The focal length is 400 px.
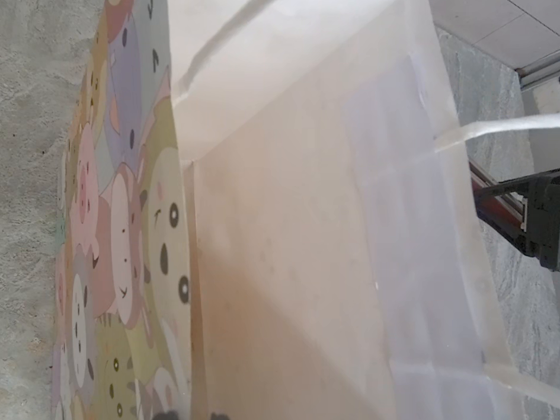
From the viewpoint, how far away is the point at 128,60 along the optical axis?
11.9cm

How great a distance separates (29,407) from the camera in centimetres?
26.6

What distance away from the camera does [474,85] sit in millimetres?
798

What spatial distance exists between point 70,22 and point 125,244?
31.6cm

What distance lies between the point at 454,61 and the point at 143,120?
77.6 centimetres

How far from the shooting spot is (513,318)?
2.261 feet

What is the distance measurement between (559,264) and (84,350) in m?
0.380

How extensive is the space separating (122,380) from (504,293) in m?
0.682

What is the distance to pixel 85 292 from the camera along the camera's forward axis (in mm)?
183

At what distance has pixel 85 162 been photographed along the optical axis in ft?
0.618

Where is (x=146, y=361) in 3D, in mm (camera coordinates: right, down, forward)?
(-38, 40, 107)

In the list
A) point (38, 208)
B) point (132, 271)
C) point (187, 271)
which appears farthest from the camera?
point (38, 208)

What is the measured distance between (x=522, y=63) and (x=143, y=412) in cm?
101.3

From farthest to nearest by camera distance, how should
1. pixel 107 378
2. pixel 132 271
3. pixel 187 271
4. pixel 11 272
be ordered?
pixel 11 272 > pixel 107 378 > pixel 132 271 > pixel 187 271

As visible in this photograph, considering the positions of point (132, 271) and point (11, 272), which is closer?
point (132, 271)

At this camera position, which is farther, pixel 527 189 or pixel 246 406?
pixel 527 189

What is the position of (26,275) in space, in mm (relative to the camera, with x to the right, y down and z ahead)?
(-200, 49, 280)

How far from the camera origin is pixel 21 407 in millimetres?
263

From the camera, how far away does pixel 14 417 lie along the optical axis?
259 millimetres

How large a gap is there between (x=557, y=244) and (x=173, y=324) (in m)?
0.382

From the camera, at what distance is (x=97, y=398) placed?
0.503ft

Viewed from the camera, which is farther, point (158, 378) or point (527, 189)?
point (527, 189)

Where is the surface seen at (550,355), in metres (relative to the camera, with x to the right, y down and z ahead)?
(0.401, 0.208, 0.730)
